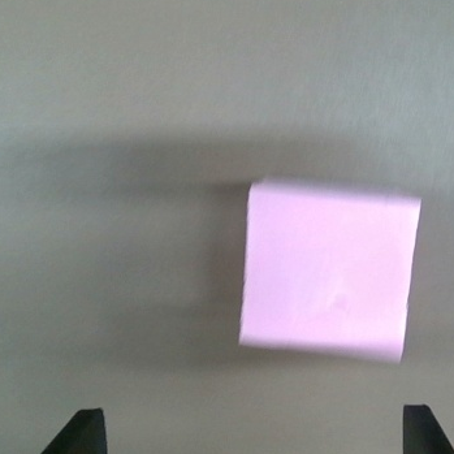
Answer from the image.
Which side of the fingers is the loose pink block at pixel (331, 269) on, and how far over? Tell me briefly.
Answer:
Should be 2.7 cm to the right.
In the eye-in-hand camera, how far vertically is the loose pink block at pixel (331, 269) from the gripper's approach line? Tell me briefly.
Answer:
About 4.2 cm up.
